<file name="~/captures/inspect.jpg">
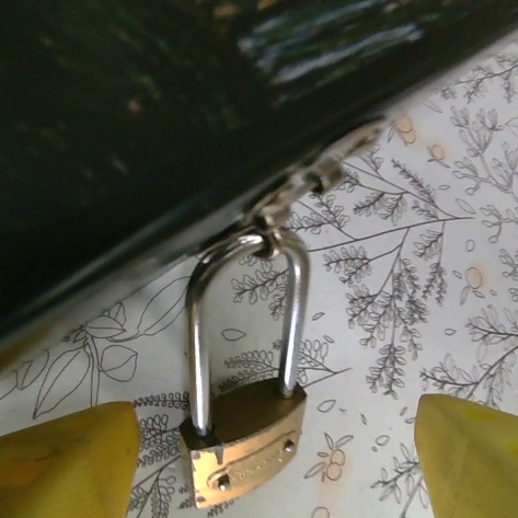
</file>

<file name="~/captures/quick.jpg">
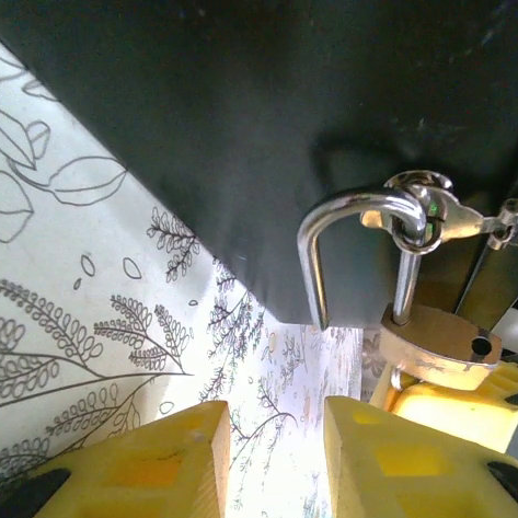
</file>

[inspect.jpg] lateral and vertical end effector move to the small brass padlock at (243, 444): 0.007 metres left; 0.003 metres down.
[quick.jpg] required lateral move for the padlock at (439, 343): Right.
